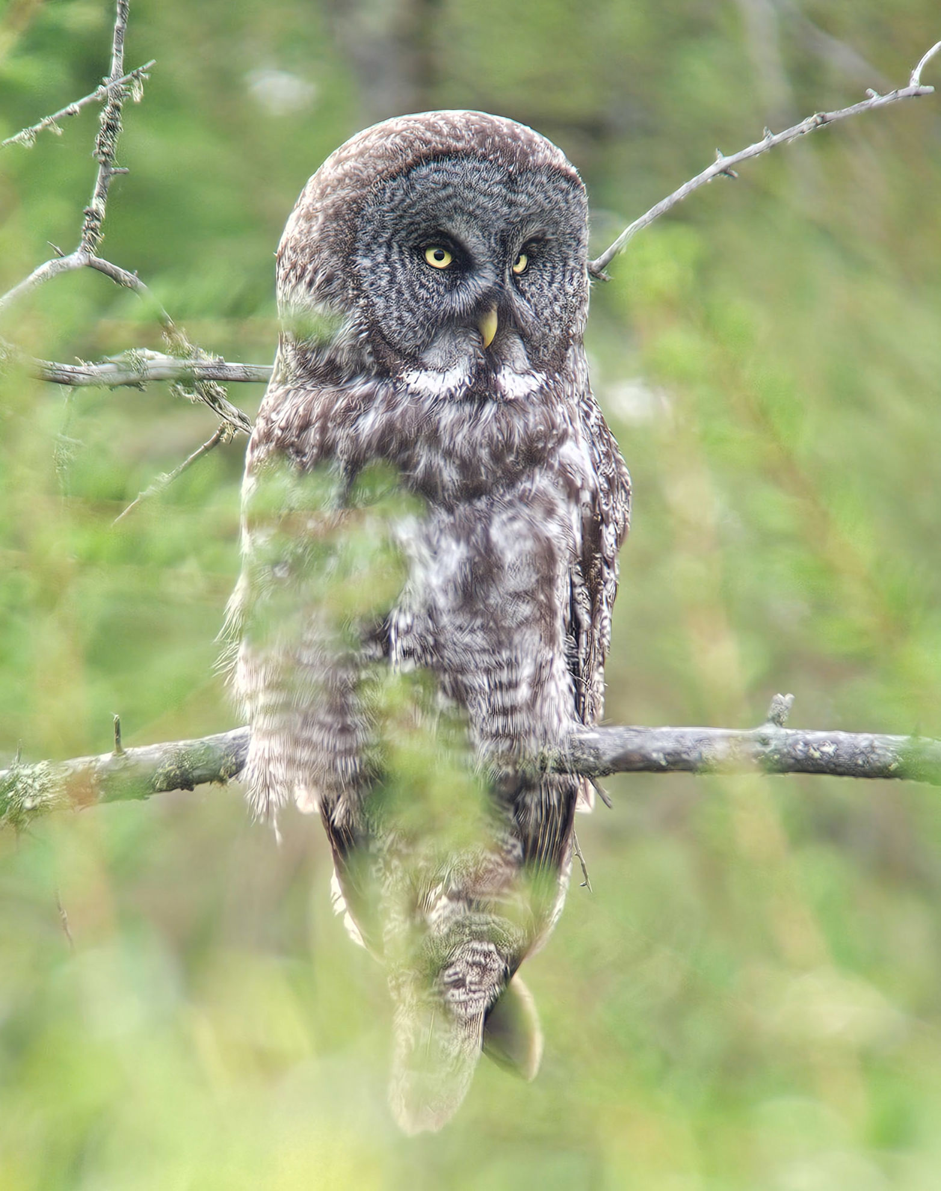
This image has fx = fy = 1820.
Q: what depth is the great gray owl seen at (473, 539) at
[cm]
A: 108.2cm.
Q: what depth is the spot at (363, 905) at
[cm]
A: 121.0cm.
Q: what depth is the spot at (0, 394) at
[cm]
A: 56.9cm.
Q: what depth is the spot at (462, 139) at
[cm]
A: 113.0cm.
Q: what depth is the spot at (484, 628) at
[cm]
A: 109.0cm.
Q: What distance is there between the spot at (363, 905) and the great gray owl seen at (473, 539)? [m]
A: 0.281m.
